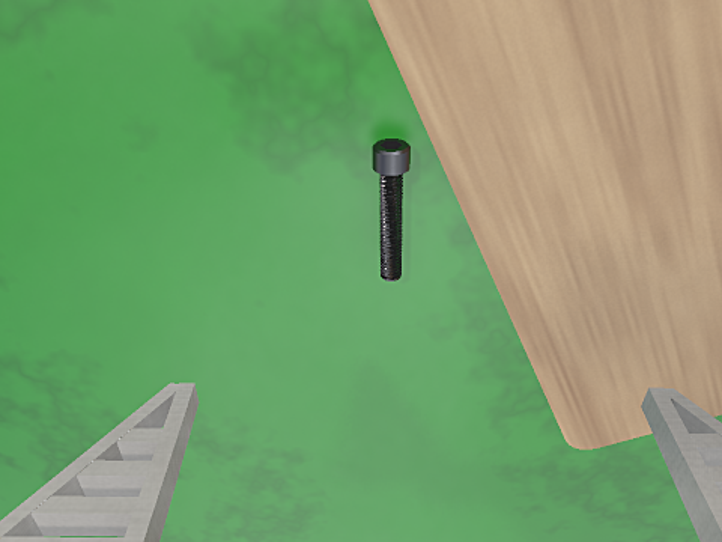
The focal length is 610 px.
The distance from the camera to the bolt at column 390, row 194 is 15.2 cm.
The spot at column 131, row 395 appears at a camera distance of 20.7 cm.
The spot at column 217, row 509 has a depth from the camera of 24.3 cm.
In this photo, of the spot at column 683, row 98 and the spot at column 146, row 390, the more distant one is the spot at column 146, row 390.
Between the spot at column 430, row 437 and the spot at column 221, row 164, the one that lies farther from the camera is the spot at column 430, row 437.
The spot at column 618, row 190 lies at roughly 15.6 cm from the camera.
